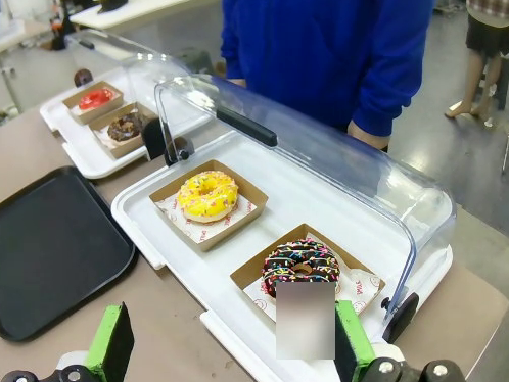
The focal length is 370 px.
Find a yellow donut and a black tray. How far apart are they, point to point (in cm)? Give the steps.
Yellow donut: at (207, 196), depth ≈ 54.4 cm
Black tray: at (51, 247), depth ≈ 54.8 cm
Gap in the image plane ≈ 28.2 cm
Depth gap = 54.8 − 54.4 = 0.4 cm
Distance = √(gap in the image plane² + depth gap²) = √(28.2² + 0.4²) = 28.2 cm
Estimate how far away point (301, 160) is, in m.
0.35
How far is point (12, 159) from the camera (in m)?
0.76
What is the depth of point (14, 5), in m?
3.96
